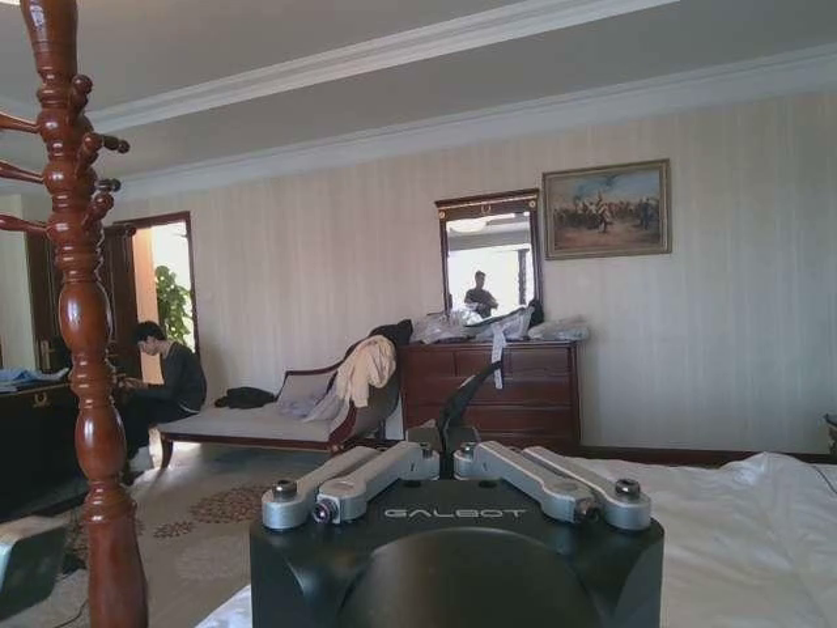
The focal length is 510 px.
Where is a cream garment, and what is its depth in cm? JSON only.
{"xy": [368, 366], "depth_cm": 328.5}
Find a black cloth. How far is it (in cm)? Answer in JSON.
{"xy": [185, 382], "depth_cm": 393.5}
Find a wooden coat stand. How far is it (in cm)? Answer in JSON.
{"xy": [83, 199], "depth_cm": 94.0}
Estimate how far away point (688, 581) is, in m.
0.972
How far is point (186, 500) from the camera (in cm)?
324.3
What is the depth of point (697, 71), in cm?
320.9
